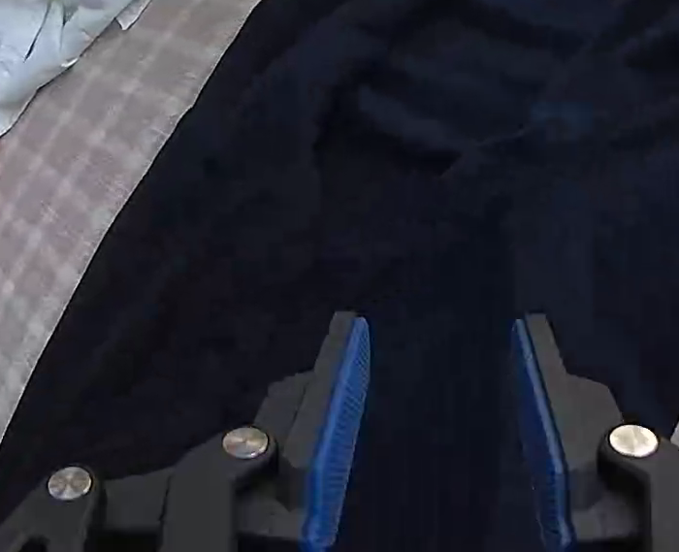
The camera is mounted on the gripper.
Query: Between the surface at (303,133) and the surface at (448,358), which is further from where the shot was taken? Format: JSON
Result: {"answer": "surface at (303,133)"}
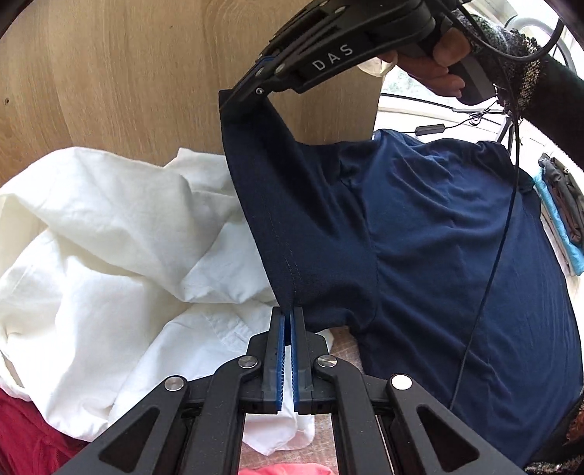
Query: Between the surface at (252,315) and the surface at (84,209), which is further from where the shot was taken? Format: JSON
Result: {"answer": "surface at (252,315)"}
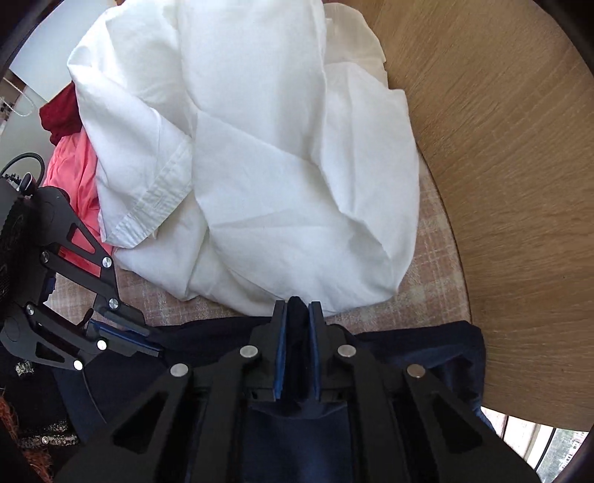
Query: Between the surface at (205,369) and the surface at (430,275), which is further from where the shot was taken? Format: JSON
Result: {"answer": "surface at (430,275)"}
